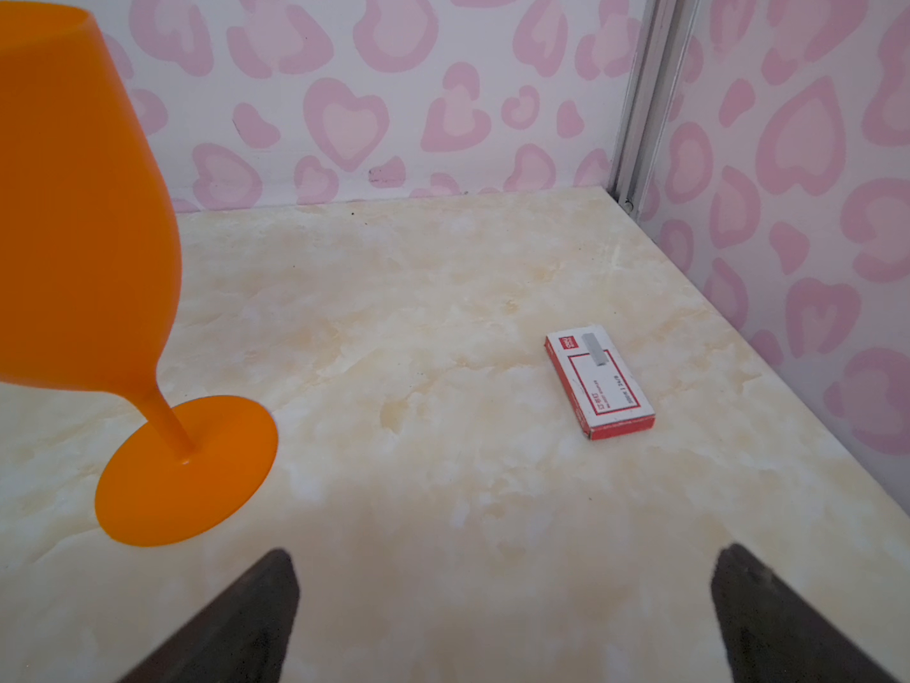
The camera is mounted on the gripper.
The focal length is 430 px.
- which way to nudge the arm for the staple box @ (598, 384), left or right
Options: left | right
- right
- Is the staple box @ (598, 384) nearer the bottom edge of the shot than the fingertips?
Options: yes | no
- no
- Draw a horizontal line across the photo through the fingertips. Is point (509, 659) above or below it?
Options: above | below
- below
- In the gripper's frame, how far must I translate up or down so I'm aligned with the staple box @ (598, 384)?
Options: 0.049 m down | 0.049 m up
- 0.049 m down
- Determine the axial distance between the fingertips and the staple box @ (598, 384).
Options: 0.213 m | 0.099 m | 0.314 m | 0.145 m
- 0.145 m
